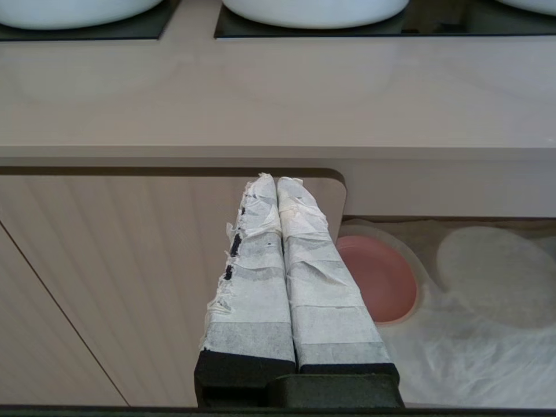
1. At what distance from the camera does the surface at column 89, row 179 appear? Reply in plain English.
Estimated at 37.0 centimeters.
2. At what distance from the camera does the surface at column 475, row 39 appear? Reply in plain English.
Estimated at 54.9 centimeters.
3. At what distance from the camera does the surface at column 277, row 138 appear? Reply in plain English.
Estimated at 36.3 centimeters.
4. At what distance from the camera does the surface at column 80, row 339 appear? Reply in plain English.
Estimated at 61.2 centimeters.
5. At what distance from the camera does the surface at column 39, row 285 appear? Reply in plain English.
Estimated at 49.8 centimeters.
